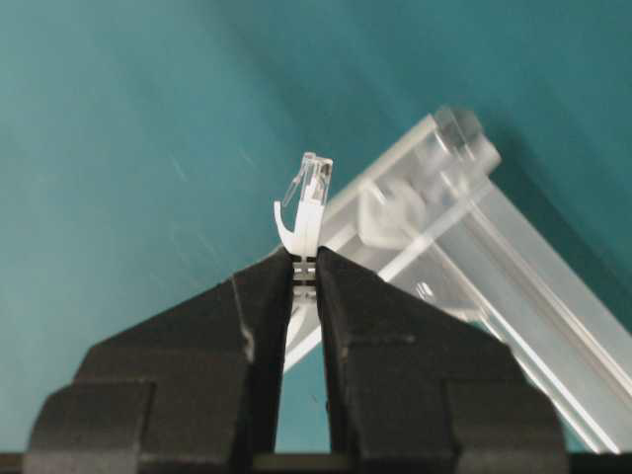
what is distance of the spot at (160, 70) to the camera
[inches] 9.9 inches
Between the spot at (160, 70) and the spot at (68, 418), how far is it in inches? 8.0 inches
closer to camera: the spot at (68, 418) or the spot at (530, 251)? The spot at (68, 418)
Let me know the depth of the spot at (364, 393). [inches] 3.1 inches
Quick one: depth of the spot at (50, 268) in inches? 9.5 inches
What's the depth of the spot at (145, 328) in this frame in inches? 3.6 inches
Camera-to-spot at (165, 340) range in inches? 3.4 inches
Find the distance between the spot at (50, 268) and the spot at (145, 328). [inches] 6.6 inches
